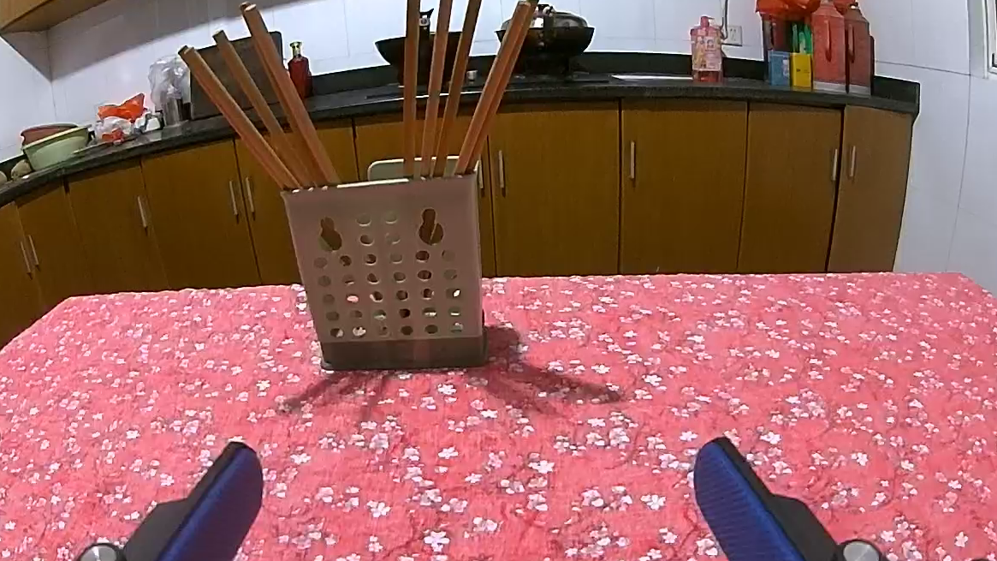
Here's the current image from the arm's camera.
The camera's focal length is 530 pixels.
If someone looks at this photo as it is, which side, right or left, should they search for the wooden chopstick at (275,69)?
A) right B) left

B

If this photo were printed mirror-reversed across a two-page spread, which page would the wooden chopstick at (275,69) be on, right or left?
A) right B) left

A

